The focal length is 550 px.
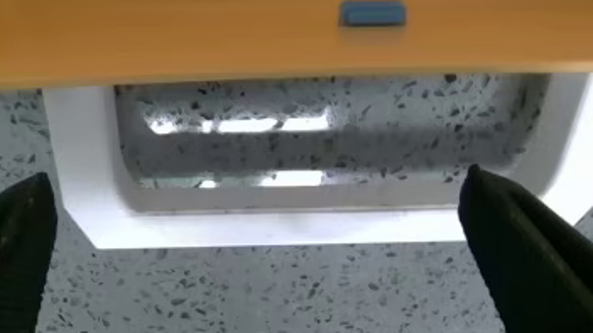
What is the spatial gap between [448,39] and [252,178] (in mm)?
79

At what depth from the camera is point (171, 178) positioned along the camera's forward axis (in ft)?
0.574

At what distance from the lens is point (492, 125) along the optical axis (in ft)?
0.610

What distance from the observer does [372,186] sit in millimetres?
187

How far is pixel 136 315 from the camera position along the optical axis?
19.4 centimetres

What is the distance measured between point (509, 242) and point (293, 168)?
86 mm

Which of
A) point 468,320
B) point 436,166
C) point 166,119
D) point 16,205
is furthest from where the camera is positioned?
point 468,320

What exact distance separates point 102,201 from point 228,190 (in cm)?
4.2

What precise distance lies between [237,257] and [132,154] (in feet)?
0.171

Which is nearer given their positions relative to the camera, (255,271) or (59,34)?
(59,34)

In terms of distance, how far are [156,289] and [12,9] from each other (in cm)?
10.4

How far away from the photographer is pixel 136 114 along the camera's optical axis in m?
0.165

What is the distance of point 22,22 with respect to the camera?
140 millimetres

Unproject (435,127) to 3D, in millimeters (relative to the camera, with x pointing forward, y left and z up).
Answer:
(183, -43, 12)

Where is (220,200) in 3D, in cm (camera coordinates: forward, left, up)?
(15.7, 2.2, -1.0)

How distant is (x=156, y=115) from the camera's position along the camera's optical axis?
0.166 meters

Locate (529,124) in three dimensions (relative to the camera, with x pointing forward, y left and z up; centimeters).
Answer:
(18.8, -7.3, 1.3)

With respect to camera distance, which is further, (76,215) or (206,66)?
(76,215)

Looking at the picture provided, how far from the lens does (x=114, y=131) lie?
0.453 feet

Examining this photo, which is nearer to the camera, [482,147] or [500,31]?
[500,31]

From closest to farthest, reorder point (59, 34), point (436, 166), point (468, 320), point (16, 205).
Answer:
point (16, 205), point (59, 34), point (436, 166), point (468, 320)

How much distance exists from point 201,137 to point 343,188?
0.047 metres

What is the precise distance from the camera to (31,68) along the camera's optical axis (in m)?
0.097
